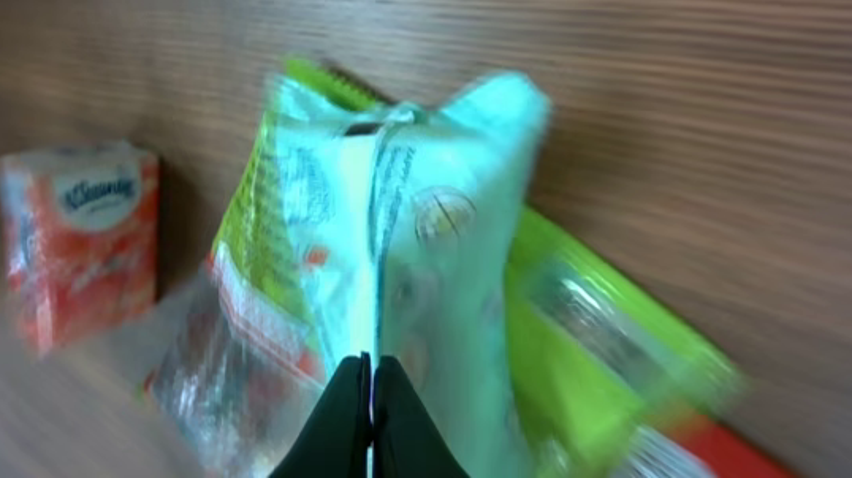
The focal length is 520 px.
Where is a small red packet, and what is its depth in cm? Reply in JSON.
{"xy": [78, 192], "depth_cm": 18.3}
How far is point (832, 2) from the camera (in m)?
0.101
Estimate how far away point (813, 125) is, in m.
0.106
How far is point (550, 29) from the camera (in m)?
0.128
